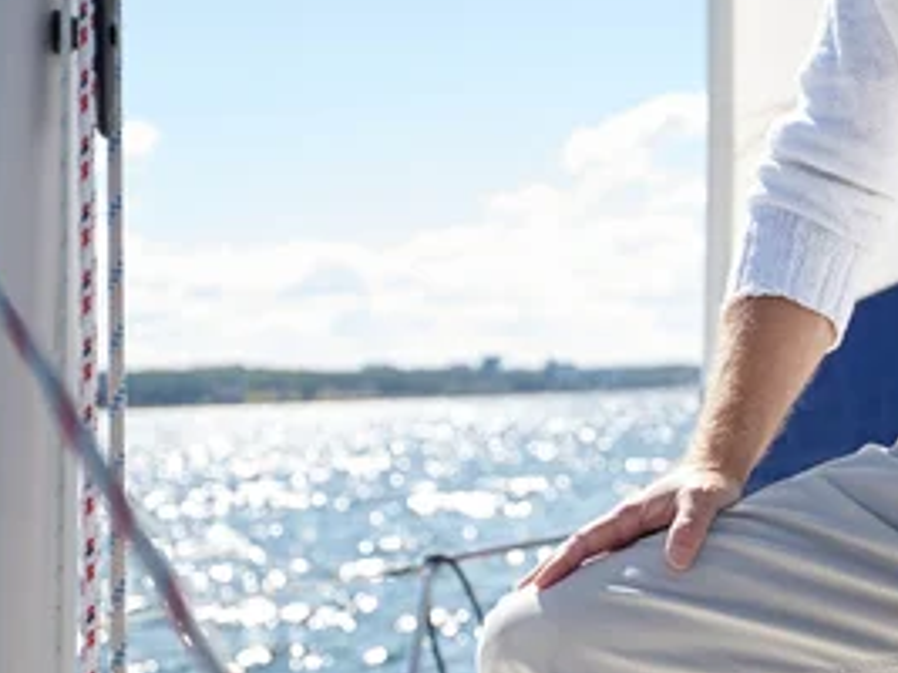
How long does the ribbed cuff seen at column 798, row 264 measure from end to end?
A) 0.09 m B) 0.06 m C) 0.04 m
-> A)
